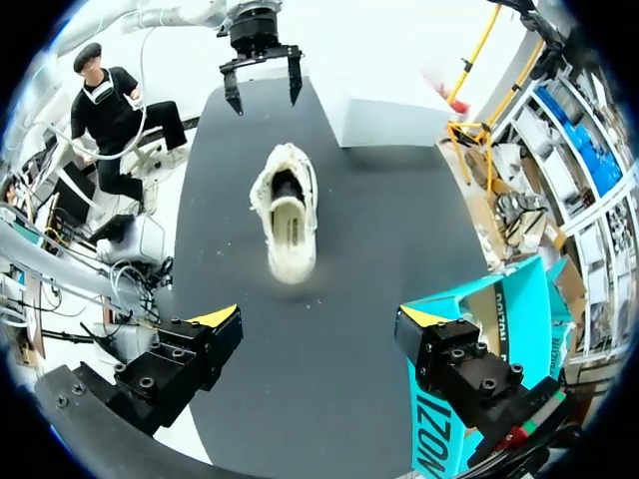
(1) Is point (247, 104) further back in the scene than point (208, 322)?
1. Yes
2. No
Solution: 1
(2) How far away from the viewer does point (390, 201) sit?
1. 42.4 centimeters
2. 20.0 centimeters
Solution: 1
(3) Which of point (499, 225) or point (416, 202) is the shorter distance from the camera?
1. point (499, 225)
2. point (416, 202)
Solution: 2
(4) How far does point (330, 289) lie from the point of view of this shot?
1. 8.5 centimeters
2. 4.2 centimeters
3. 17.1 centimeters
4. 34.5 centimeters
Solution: 4
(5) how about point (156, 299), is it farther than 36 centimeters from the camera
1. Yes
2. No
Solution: 1
